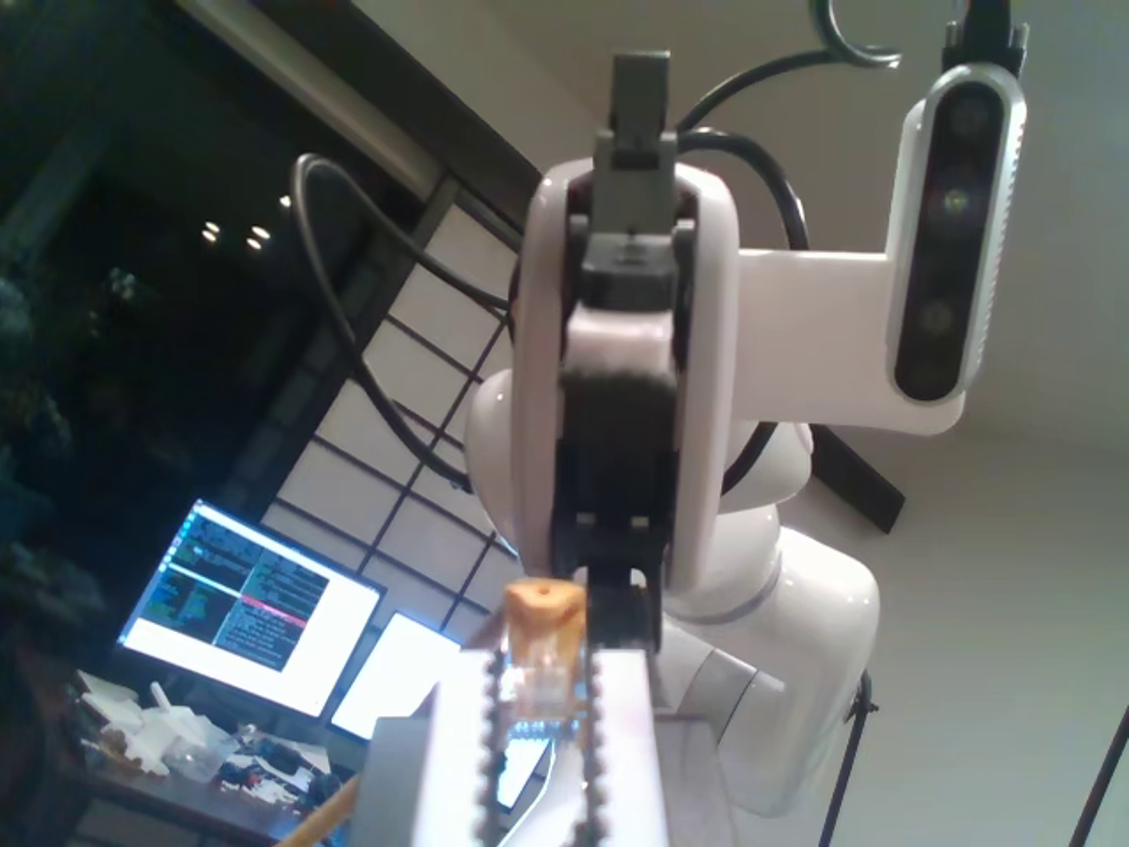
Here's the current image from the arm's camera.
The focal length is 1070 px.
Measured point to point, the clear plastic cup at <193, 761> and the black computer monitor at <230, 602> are 0.18m apart.
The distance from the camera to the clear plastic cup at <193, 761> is 1.20m.
